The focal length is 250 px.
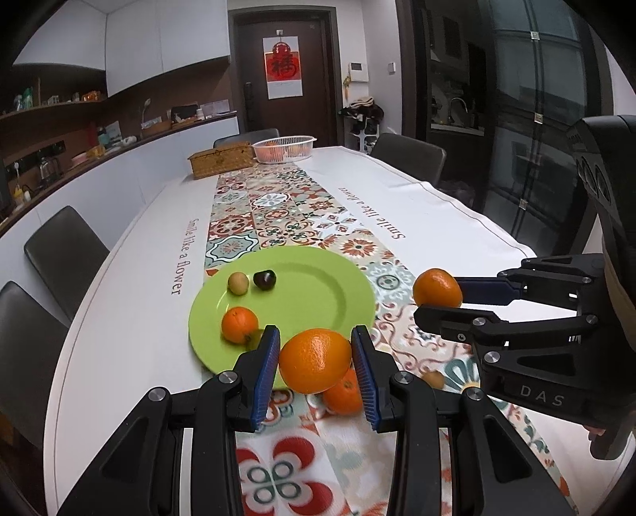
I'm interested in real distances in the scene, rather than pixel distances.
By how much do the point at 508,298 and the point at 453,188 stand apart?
7.612 ft

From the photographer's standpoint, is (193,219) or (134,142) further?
(134,142)

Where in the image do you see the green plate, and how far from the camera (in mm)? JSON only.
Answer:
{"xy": [318, 273], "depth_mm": 325}

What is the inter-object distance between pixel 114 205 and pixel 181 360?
4.780ft

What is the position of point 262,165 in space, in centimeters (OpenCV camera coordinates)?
(-20.8, -40.7, 88.1)

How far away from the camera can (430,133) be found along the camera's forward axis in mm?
1648

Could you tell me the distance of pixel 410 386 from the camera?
2.80 inches

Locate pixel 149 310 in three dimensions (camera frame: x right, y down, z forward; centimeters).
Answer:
(-24.5, 6.1, 29.9)

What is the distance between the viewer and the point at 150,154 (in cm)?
140.8

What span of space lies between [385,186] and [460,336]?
579 mm

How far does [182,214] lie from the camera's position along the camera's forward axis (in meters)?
0.57

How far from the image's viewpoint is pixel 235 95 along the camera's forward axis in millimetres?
1591

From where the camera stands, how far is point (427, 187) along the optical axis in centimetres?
59.3

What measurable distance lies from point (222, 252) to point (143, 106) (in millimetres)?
2073

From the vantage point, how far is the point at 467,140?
1.83m

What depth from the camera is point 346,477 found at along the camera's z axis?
14.0 cm

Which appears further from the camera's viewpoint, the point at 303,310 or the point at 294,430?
the point at 303,310

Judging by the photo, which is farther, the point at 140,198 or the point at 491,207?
the point at 140,198
